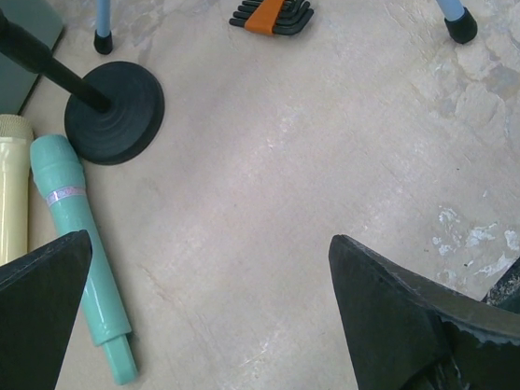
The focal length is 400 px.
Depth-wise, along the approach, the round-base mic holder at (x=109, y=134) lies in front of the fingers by 21.0 cm.
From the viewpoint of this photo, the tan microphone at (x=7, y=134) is 39.7 cm away.
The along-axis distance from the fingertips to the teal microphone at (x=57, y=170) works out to 17.1 cm.
